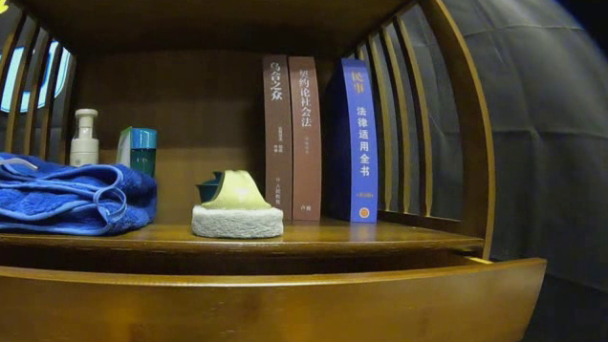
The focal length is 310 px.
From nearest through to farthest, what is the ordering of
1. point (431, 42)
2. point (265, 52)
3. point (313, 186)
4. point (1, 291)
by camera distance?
point (1, 291), point (313, 186), point (265, 52), point (431, 42)

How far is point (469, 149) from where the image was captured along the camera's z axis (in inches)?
11.90

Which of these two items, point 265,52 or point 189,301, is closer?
point 189,301

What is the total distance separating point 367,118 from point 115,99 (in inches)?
17.32

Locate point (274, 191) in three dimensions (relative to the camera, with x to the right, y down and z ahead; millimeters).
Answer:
(-38, 31, 408)

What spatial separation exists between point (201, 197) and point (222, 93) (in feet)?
0.820

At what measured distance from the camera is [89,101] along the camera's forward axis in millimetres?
485

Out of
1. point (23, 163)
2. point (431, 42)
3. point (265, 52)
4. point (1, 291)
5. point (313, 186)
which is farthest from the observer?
point (431, 42)

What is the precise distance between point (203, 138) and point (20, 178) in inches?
14.25

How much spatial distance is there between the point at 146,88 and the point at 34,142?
0.238m

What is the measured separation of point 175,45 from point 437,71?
2.713 ft

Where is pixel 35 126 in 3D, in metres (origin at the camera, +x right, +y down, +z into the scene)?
(-0.397, -0.109, 0.355)

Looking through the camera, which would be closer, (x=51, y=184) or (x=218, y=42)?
(x=51, y=184)

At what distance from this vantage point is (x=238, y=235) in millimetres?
220

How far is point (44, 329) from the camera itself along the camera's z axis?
0.299 ft

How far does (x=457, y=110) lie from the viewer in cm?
32.1

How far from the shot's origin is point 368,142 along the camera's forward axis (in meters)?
0.431

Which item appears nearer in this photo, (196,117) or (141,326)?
(141,326)

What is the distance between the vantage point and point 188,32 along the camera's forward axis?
19.35 inches

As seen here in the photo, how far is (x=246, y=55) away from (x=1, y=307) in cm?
61.0

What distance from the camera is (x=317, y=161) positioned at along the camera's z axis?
1.400 ft

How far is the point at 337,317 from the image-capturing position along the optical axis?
0.139 meters

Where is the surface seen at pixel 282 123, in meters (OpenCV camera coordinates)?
(-0.026, -0.073, 0.420)
